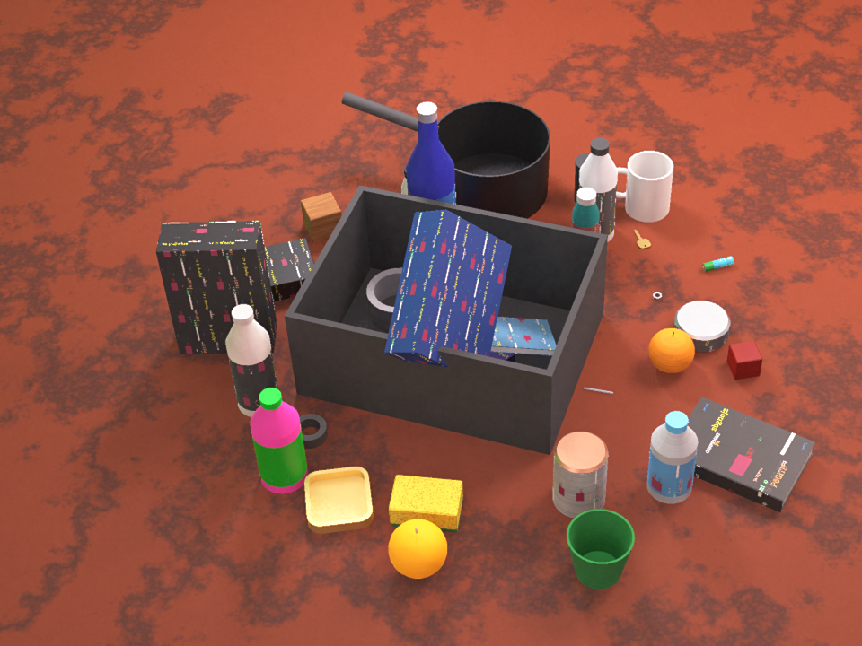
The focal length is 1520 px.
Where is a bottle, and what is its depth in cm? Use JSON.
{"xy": [250, 359], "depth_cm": 219.1}
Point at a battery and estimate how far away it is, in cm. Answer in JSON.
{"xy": [717, 264], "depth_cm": 245.3}
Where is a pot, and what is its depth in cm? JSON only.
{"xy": [488, 152], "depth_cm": 268.2}
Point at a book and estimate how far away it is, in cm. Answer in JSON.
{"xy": [747, 454], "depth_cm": 216.0}
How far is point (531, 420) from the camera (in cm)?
216.7
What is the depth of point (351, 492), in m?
2.173
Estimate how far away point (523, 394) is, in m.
2.133
